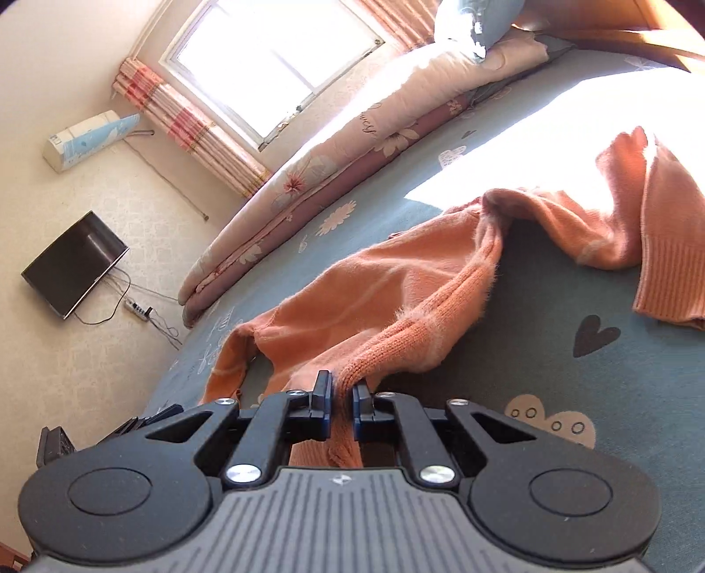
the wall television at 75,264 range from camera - 1.57 meters
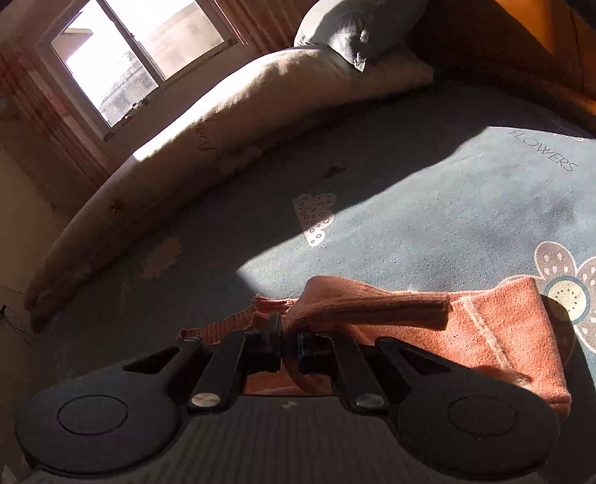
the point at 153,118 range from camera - 1.90 meters
